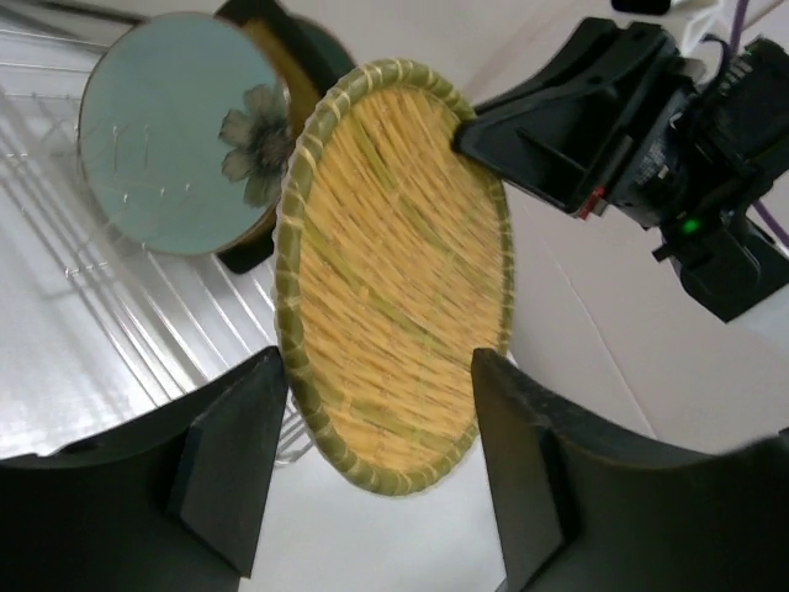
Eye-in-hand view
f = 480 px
(1) By how much should the gripper move forward to bring its tips level with the rack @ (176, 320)? Tell me briefly.
Solution: Around 7.2 inches forward.
(2) Can you see if the rack is left of the fingertips? Write 1 for yes and 0 for no.
Solution: 1
